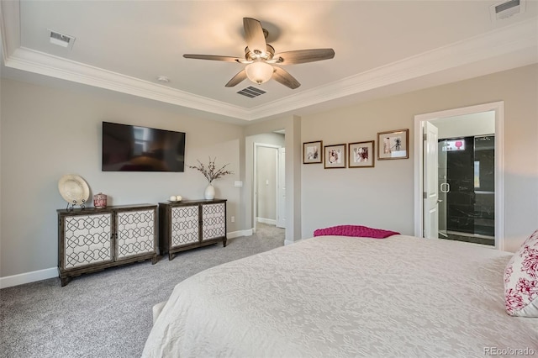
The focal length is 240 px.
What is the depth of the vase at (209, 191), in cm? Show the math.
Endpoints: (209, 183), (209, 200)
True span: about 30.9 cm
Apparent span = 200 - 183 = 17 px
Depth = focal length * true span / apparent span = 240 * 30.9 / 17 = 436.2 cm
